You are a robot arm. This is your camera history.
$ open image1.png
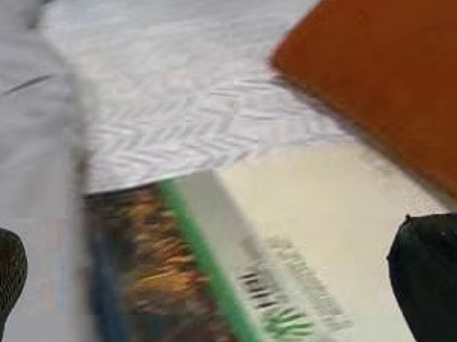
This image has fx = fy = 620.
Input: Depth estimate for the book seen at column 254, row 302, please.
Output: 0.334 meters
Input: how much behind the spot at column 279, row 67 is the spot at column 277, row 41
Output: 0.119 meters
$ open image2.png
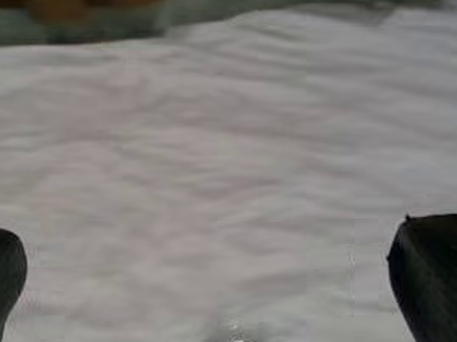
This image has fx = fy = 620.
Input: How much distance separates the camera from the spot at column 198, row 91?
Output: 0.863 meters
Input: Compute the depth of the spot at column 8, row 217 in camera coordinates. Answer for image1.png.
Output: 0.352 meters
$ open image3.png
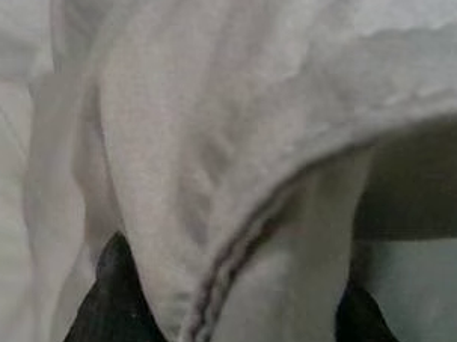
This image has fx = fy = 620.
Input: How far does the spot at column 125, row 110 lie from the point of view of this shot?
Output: 0.081 meters
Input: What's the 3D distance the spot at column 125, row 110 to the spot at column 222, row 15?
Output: 0.018 meters
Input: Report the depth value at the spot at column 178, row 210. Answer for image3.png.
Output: 0.066 meters
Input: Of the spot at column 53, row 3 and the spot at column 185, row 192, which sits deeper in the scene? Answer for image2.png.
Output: the spot at column 53, row 3
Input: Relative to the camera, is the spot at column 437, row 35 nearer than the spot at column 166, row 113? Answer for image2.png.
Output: no
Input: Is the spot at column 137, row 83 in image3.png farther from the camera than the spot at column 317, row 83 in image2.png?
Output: no
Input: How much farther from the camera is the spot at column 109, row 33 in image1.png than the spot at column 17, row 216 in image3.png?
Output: 0.568 meters
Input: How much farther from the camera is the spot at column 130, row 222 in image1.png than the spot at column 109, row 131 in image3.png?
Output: 0.320 meters
